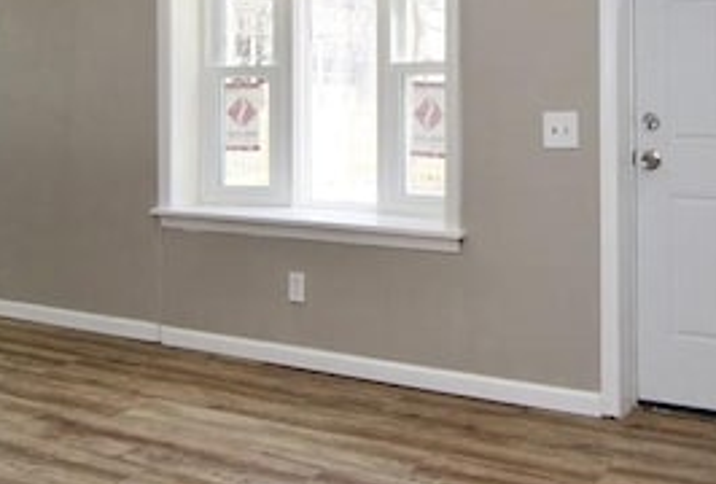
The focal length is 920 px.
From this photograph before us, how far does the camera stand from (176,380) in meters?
4.11

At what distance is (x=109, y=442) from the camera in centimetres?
344

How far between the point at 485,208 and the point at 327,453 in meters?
1.09

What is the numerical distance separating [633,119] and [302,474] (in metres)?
1.68

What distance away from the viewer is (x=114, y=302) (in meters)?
4.85

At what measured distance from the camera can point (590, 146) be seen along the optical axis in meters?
3.34

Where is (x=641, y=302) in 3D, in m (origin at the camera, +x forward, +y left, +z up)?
(3.43, -1.07, -0.22)

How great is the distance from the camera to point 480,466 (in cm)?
307

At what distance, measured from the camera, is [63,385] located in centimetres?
410

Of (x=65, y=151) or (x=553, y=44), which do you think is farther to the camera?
(x=65, y=151)

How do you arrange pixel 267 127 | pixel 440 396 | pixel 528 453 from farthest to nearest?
pixel 267 127 > pixel 440 396 > pixel 528 453

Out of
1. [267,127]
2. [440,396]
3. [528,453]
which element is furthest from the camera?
[267,127]

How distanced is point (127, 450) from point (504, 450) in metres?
1.28

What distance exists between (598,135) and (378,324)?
1.27 metres

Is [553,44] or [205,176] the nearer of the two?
[553,44]

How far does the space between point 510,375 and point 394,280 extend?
620mm

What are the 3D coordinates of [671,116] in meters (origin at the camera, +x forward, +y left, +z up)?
(3.24, -1.14, 0.45)

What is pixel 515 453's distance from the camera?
316cm

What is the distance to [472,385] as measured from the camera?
12.3 ft

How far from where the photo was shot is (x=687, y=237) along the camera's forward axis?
3288mm

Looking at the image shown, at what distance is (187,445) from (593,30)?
80.8 inches

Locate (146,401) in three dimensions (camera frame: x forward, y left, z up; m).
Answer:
(3.84, 0.82, -0.61)

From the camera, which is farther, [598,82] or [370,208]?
[370,208]
